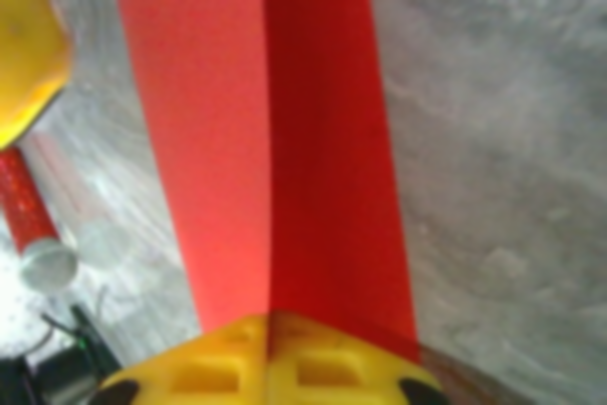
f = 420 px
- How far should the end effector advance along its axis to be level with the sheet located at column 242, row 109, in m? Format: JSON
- {"estimate_m": 0.027}
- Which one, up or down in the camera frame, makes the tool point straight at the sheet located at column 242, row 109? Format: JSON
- {"estimate": "up"}
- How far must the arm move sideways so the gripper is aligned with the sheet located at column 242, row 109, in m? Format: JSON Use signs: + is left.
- {"left_m": 0.006}
